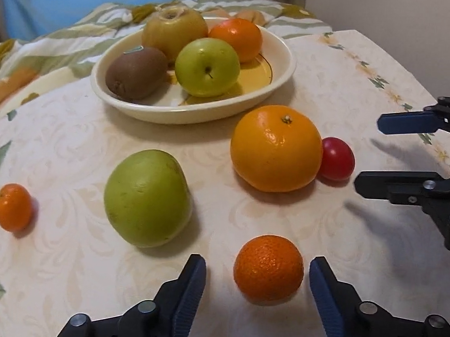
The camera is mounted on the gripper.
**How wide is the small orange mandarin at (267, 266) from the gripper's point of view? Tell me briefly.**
Probably around 3.5 cm.

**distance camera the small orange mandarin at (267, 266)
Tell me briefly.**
Its depth is about 10.9 cm.

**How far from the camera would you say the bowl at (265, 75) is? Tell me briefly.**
Looks like 22.7 cm.

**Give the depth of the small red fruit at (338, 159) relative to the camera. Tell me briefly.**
Roughly 16.2 cm from the viewpoint.

